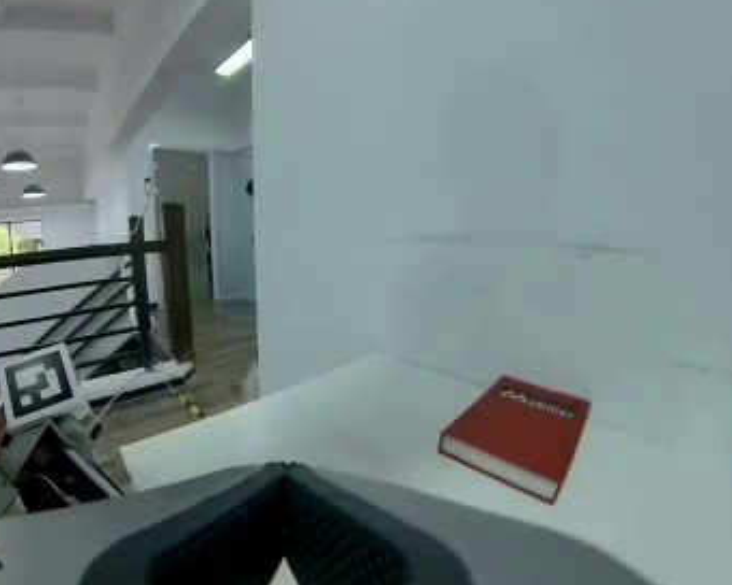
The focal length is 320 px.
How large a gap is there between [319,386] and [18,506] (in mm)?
516

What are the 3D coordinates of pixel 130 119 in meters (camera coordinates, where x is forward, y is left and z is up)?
(2.115, 1.900, 1.535)

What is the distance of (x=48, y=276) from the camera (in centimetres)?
205.5

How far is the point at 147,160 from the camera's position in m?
3.37

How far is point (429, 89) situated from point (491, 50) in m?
0.14

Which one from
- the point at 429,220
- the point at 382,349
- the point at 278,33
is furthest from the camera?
the point at 278,33

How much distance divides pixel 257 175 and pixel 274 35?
1.571 feet

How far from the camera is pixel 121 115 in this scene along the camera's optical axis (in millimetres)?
2144

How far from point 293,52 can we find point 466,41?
55.2cm

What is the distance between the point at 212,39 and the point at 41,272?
98.10 inches

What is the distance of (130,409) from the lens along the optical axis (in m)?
1.59

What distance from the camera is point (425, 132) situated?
2.148ft

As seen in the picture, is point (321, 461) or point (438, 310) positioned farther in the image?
point (438, 310)

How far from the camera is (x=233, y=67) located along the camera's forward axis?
9.481 feet

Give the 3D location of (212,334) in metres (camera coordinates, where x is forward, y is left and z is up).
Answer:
(3.022, 1.544, -0.425)

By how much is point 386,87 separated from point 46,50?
4.61m

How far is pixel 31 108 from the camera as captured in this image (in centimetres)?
283.8

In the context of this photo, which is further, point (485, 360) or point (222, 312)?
point (222, 312)

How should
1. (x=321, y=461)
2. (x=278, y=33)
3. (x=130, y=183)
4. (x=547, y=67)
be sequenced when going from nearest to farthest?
(x=321, y=461), (x=547, y=67), (x=278, y=33), (x=130, y=183)

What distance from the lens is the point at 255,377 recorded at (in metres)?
1.38

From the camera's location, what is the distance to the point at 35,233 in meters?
3.51

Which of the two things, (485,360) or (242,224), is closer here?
(485,360)

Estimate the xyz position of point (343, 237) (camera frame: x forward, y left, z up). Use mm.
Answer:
(840, 55, 142)
